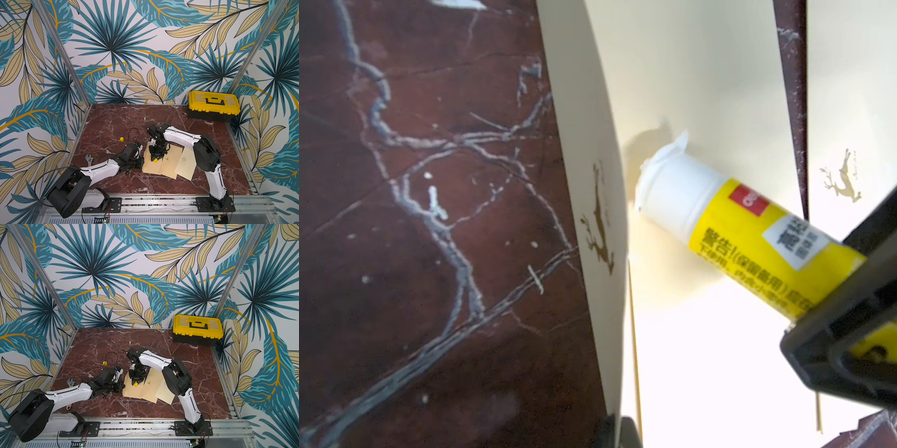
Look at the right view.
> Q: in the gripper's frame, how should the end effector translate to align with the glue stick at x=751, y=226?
Right by 1.5in, up by 1.8in
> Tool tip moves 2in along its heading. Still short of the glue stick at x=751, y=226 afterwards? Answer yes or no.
No
